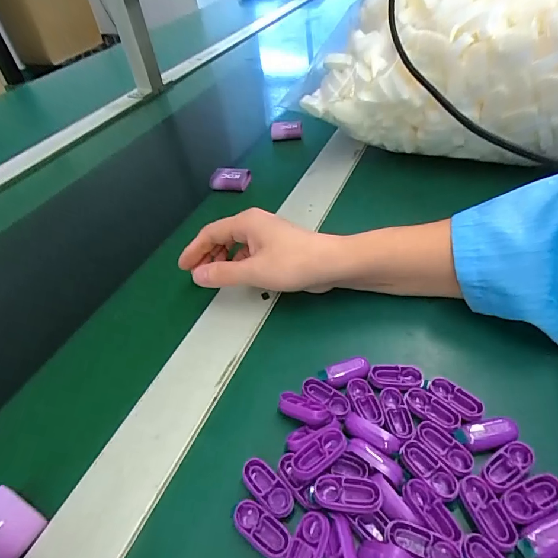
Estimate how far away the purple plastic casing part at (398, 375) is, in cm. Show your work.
Opposite edges: (368, 376), (423, 378)
True size ≈ 3.7 cm
Size in the image = √((423 − 368)² + (378 − 376)²) = 55 px
Focal length ≈ 390 px
Depth = focal length × true size ÷ size in the image = 390 × 3.7 ÷ 55 = 26.2 cm
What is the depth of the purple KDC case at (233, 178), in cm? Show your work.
Opposite edges: (210, 178), (250, 180)
True size ≈ 4.9 cm
Size in the image = √((250 − 210)² + (180 − 178)²) = 40 px
Depth = focal length × true size ÷ size in the image = 390 × 4.9 ÷ 40 = 47.8 cm
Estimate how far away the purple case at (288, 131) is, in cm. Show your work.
Opposite edges: (270, 131), (302, 130)
True size ≈ 4.5 cm
Size in the image = √((302 − 270)² + (131 − 130)²) = 32 px
Depth = focal length × true size ÷ size in the image = 390 × 4.5 ÷ 32 = 54.8 cm
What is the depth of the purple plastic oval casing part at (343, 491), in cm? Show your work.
Opposite edges: (313, 490), (382, 499)
True size ≈ 3.6 cm
Size in the image = √((382 − 313)² + (499 − 490)²) = 70 px
Depth = focal length × true size ÷ size in the image = 390 × 3.6 ÷ 70 = 20.1 cm
